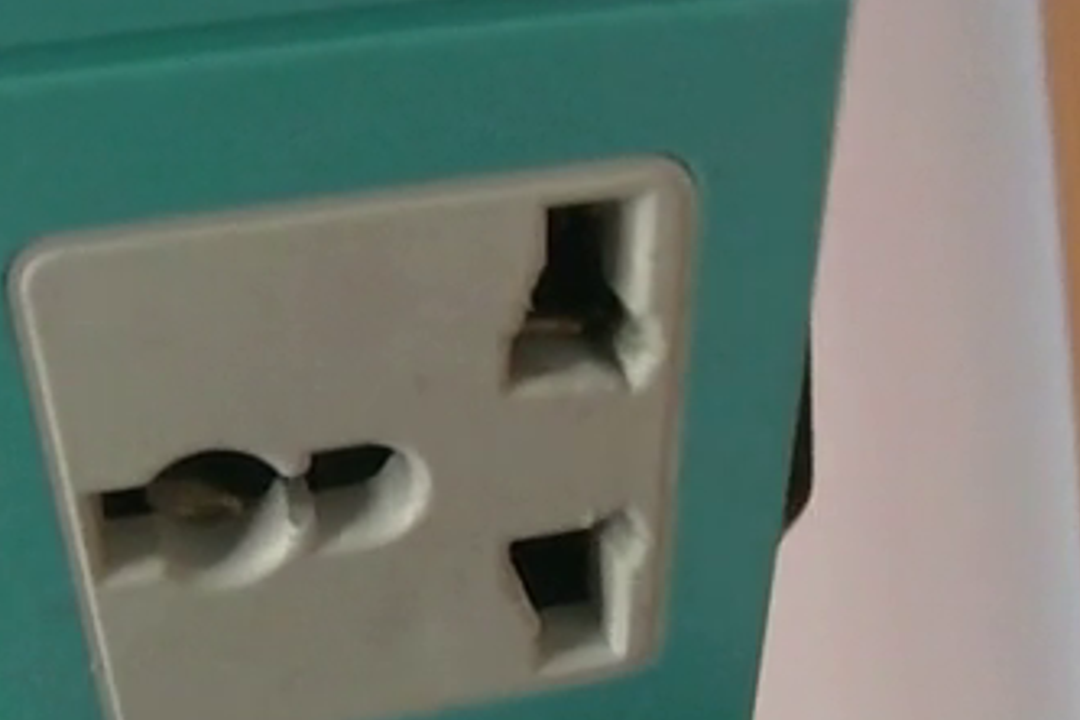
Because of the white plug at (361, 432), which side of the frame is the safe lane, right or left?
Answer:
right
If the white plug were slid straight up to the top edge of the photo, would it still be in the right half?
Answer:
no
